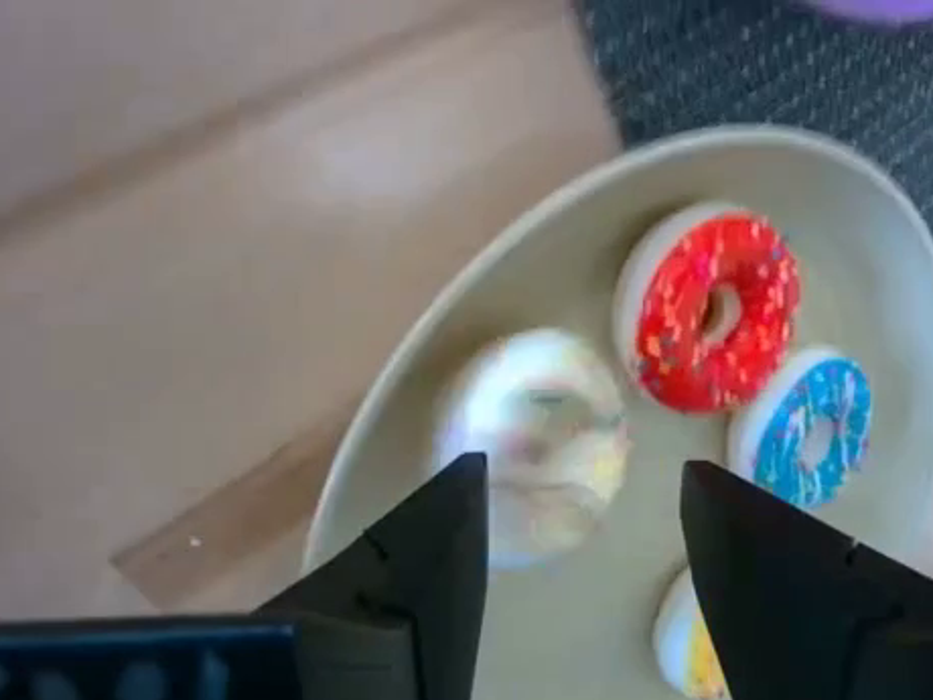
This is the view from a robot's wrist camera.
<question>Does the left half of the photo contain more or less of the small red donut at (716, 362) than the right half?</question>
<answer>Less</answer>
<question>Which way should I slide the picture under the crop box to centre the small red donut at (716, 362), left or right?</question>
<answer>Left</answer>
